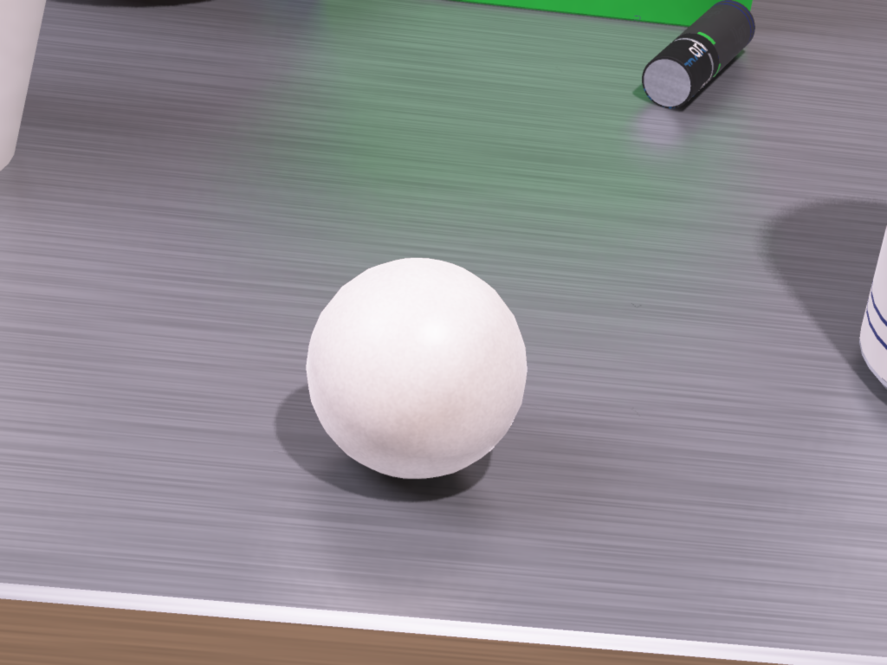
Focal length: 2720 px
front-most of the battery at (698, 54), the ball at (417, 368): The ball.
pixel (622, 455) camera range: 22 inches.
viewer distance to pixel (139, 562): 20 inches.
